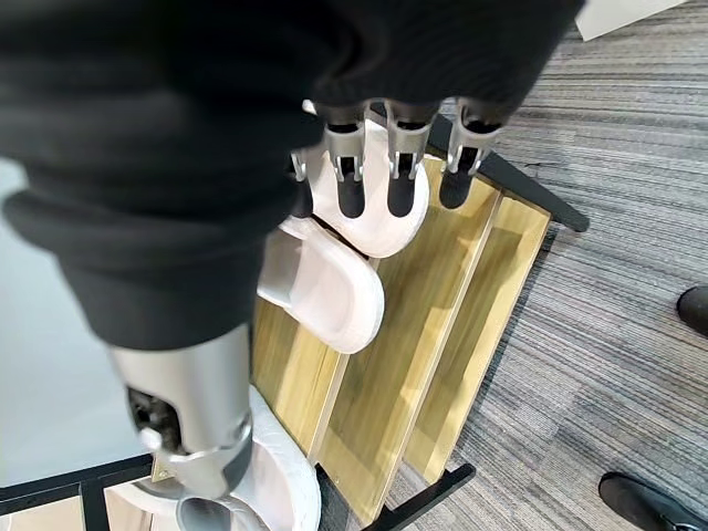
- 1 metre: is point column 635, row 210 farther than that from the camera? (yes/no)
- no
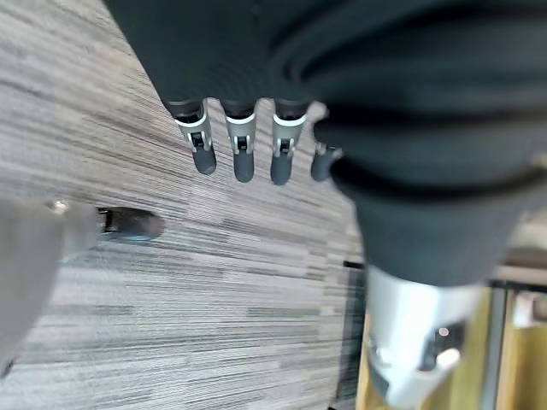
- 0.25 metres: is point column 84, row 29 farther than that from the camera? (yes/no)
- yes
